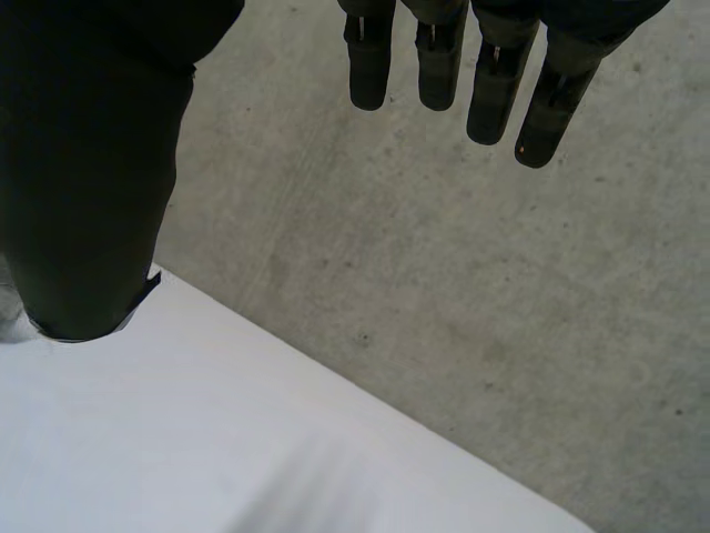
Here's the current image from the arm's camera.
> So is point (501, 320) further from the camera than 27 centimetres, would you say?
Yep.
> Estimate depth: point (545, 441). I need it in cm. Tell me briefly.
Point (545, 441) is at a depth of 64.3 centimetres.
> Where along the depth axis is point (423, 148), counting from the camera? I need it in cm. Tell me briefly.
Point (423, 148) lies at roughly 66.0 centimetres from the camera.
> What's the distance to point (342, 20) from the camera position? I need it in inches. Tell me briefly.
From where the picture was taken, point (342, 20) is about 26.7 inches away.
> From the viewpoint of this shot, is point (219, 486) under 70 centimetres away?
Yep.
